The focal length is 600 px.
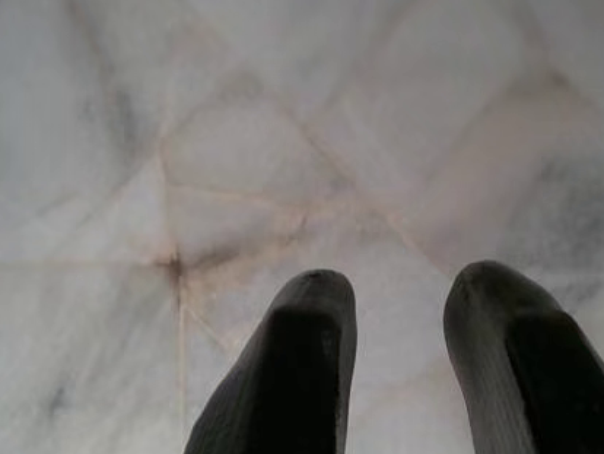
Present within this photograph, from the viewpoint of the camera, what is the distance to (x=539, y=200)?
0.626 metres

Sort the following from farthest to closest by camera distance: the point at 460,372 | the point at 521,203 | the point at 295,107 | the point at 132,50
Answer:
the point at 132,50 → the point at 295,107 → the point at 521,203 → the point at 460,372

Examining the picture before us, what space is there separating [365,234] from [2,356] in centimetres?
47.6

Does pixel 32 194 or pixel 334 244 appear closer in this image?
pixel 334 244

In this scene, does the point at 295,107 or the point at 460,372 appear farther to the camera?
the point at 295,107

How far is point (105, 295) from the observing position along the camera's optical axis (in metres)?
0.740

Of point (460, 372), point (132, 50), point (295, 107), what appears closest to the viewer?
point (460, 372)

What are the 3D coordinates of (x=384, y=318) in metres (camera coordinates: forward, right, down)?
(0.649, 0.091, 0.102)

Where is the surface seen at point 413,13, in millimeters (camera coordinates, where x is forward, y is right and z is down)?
(698, 132, -250)

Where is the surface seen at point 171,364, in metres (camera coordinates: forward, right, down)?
(0.704, -0.150, 0.160)

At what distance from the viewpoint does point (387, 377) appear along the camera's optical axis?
63.8cm

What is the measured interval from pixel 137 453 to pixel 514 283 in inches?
27.57

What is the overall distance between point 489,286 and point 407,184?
0.588 m

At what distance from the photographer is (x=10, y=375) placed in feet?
2.481

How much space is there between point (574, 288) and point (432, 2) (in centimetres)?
36.6

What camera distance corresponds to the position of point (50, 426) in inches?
28.76

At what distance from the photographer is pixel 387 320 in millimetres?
648

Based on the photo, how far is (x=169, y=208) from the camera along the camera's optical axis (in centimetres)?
73.4

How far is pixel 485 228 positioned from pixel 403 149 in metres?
0.128

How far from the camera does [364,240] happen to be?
26.26 inches

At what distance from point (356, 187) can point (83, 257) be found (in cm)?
34.8

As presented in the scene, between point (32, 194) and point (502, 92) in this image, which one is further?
point (32, 194)

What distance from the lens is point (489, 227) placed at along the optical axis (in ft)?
2.084
